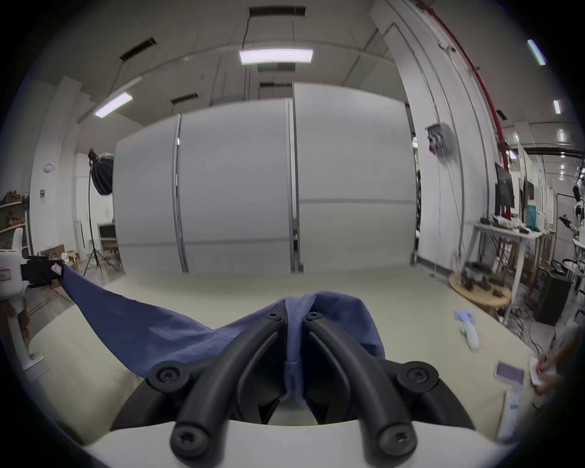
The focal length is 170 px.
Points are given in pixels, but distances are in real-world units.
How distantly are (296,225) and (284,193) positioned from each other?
10.63 inches

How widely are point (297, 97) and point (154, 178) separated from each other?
1482 millimetres

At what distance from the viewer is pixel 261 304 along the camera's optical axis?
689mm

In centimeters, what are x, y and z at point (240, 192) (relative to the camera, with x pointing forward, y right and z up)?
(131.2, -40.9, 33.4)

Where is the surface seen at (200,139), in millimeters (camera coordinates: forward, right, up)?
(1210, -788, 817)

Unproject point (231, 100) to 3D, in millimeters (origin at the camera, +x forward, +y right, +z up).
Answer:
(3243, -1490, 3272)

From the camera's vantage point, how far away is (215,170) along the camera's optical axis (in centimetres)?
126.9

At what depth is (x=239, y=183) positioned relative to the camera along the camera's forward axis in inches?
51.19

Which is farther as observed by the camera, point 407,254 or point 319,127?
point 407,254

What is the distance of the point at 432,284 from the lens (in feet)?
2.35

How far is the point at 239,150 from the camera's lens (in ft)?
4.11

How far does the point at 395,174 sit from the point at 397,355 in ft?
4.89

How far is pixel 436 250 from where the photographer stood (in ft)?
5.71

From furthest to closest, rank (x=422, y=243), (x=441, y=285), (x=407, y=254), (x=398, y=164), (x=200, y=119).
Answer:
(x=422, y=243)
(x=407, y=254)
(x=398, y=164)
(x=200, y=119)
(x=441, y=285)

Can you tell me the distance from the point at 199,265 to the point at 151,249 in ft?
1.87

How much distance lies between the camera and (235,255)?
1398mm

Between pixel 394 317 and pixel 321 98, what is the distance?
164.2 centimetres

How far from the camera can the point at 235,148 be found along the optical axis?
1.25 m

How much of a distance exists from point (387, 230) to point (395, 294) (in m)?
0.89

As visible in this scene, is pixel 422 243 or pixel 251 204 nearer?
pixel 251 204

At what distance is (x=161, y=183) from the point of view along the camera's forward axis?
1.24 metres

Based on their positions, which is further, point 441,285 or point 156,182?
point 156,182

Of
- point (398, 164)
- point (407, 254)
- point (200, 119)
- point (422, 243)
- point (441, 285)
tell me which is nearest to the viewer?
point (441, 285)
